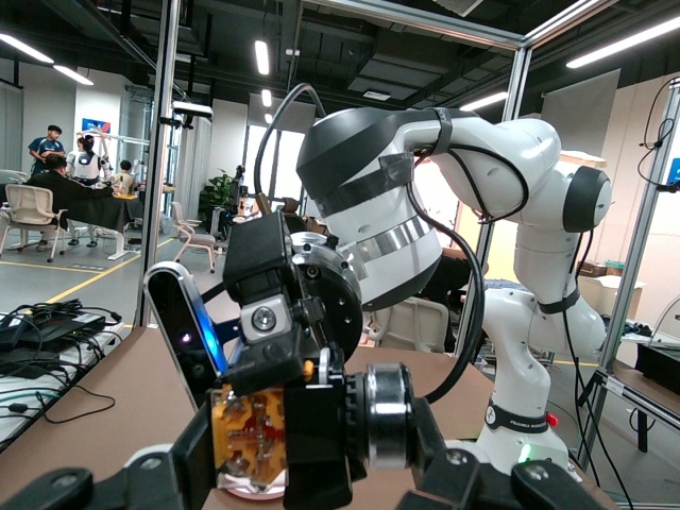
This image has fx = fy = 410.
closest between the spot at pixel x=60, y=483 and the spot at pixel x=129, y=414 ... spot at pixel x=60, y=483
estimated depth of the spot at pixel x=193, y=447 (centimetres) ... 12.3
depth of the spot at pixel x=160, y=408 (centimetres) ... 94.3
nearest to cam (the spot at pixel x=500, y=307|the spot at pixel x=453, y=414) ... spot at pixel x=500, y=307
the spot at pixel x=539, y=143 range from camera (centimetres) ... 53.8
